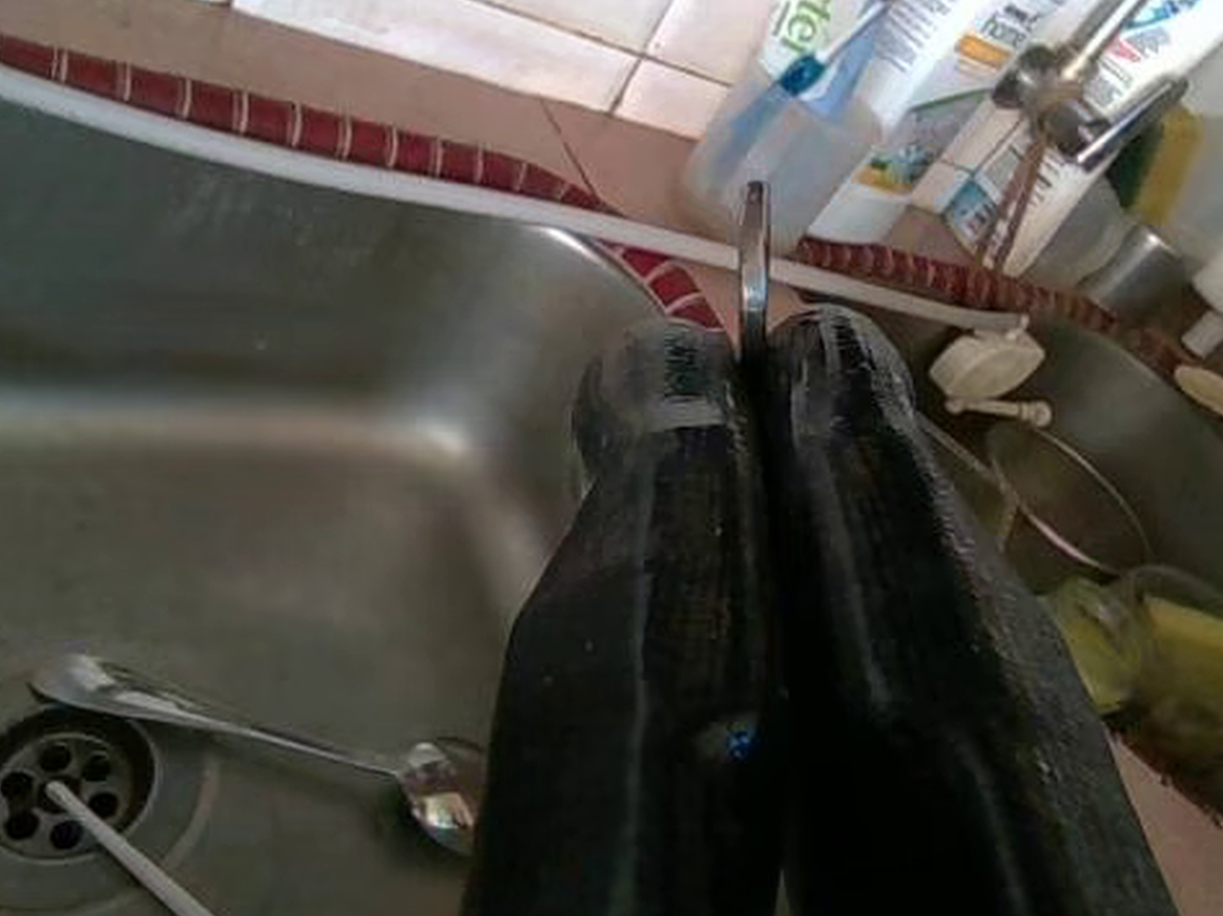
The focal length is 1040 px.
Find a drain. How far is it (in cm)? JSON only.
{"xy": [19, 800], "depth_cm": 31.5}
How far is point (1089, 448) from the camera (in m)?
0.735
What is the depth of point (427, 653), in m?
0.417
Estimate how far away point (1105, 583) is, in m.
0.628
